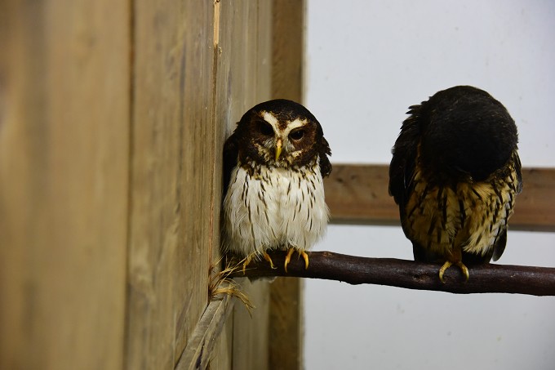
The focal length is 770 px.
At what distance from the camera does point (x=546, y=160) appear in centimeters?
Its depth is about 141.8 cm.
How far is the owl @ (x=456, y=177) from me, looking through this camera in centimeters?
That's 99.2 cm.
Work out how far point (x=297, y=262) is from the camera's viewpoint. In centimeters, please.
Its depth is about 99.5 cm.
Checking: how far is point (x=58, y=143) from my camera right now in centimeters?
Roughly 52.2 cm from the viewpoint.
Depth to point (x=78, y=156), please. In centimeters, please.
Approximately 53.6 cm.
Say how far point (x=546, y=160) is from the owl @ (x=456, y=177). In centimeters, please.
The distance is about 50.3 cm.
